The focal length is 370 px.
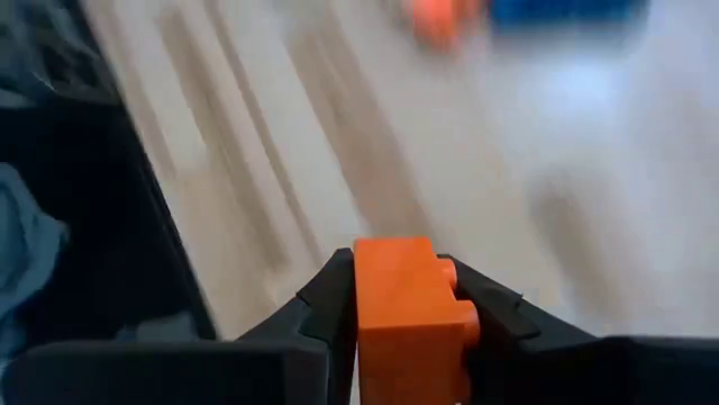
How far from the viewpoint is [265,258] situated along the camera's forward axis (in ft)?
0.83

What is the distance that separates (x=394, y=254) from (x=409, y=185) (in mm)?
121

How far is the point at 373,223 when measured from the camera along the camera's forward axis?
0.733 feet

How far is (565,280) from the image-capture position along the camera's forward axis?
190 mm

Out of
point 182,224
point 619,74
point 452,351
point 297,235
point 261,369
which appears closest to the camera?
point 261,369

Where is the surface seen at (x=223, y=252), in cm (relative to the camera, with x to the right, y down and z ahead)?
(-10.4, 3.4, 26.4)

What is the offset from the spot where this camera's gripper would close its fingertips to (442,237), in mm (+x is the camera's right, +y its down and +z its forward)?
(34, 0, 101)

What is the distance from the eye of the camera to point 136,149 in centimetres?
28.6

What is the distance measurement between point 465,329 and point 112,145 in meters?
0.34

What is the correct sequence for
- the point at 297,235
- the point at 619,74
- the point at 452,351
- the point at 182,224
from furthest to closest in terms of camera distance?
1. the point at 182,224
2. the point at 297,235
3. the point at 619,74
4. the point at 452,351

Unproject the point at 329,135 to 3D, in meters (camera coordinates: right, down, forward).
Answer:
(-0.022, -0.044, 0.228)

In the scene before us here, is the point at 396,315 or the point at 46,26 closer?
the point at 396,315

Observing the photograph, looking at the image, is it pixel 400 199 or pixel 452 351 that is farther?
pixel 400 199

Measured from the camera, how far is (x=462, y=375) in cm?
7.0

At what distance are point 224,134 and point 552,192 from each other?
0.694ft

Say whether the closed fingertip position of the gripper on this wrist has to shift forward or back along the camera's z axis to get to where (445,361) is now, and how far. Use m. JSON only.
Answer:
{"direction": "back", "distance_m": 0.040}

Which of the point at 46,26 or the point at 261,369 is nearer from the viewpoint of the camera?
the point at 261,369

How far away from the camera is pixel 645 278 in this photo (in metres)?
0.18

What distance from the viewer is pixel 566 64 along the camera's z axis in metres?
0.18

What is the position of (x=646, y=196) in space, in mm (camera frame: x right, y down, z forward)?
(137, -5, 175)

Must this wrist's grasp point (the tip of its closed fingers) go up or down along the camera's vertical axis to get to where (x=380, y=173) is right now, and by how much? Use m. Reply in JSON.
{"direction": "up", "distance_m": 0.038}

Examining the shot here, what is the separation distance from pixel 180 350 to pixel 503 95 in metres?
0.20

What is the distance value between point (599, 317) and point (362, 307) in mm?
171

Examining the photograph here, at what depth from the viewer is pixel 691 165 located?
16.8 cm

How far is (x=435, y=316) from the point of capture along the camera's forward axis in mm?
70

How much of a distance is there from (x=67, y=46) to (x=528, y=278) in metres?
0.34

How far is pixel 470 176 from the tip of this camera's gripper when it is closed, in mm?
110
